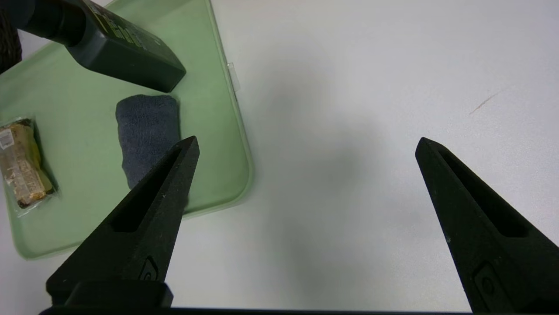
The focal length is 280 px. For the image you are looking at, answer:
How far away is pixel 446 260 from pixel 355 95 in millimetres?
155

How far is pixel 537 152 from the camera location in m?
0.205

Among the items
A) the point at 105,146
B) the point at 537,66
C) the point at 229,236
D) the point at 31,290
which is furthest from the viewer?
the point at 31,290

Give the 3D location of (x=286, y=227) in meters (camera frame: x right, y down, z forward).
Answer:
(0.005, 0.064, 0.270)

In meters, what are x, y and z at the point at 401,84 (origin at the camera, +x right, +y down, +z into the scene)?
(0.101, -0.063, 0.238)

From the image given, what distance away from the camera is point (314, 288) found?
10.20 inches

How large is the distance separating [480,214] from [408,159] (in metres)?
0.166

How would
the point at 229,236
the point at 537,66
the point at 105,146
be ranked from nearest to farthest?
the point at 537,66 < the point at 229,236 < the point at 105,146

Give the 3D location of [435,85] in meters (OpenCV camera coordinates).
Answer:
(0.125, -0.060, 0.230)

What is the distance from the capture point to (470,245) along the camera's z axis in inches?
3.20

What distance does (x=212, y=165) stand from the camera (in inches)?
11.71

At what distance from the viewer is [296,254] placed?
10.46 inches

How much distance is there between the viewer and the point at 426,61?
23.2cm

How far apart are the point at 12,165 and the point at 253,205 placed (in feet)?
1.057

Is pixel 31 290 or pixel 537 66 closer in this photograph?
pixel 537 66

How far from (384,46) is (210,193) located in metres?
0.218

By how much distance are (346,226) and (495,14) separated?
20.6cm

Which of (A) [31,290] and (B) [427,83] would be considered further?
(A) [31,290]

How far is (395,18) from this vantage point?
24.1 centimetres

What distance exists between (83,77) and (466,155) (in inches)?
17.30

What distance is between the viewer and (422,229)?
230 millimetres

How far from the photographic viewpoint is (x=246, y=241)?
283mm

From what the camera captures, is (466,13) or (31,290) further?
(31,290)
